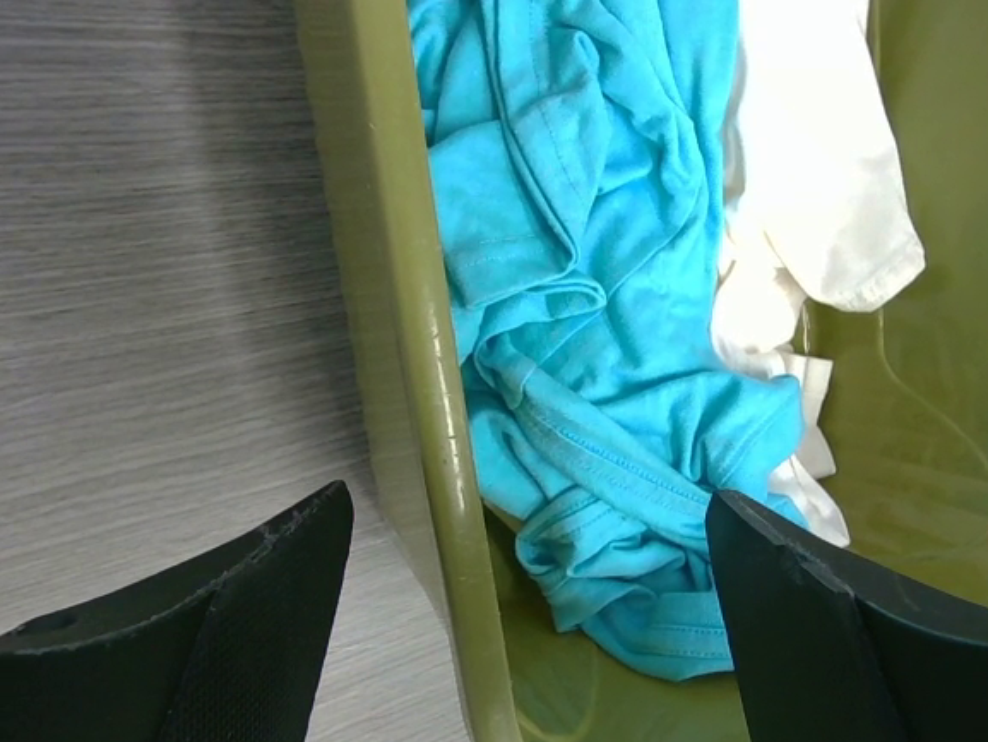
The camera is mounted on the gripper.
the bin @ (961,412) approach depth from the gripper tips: 109 mm
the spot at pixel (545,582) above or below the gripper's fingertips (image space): below
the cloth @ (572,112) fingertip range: 147 mm
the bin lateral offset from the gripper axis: right 189 mm
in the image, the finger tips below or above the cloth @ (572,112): below
